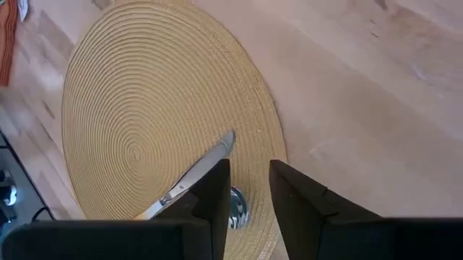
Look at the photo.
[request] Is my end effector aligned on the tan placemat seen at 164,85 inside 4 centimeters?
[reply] nope
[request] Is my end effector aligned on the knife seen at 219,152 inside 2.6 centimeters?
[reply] nope
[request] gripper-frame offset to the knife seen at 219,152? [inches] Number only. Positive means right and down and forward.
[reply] -0.8, 1.7, 4.4
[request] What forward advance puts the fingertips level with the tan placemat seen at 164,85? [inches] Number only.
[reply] 6.3
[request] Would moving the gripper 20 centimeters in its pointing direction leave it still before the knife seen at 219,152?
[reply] nope
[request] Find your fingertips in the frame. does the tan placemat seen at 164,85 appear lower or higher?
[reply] higher
